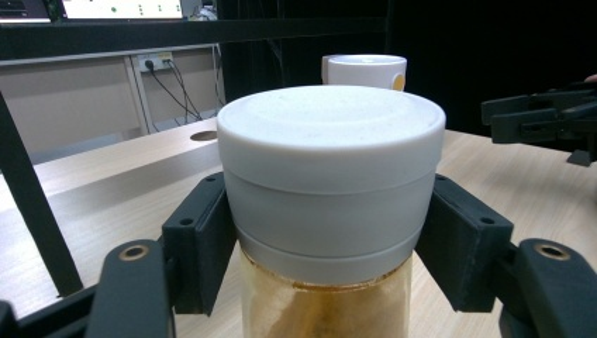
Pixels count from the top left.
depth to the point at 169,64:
145.8 centimetres
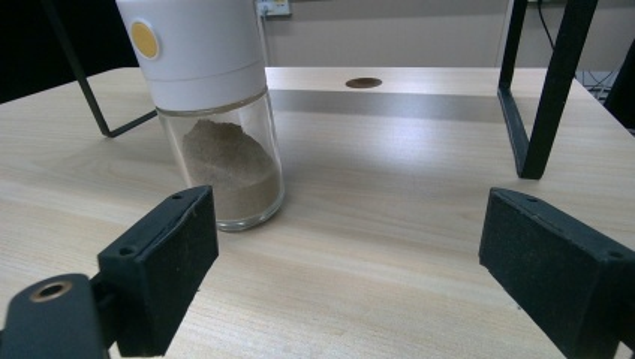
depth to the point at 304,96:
52.5 centimetres
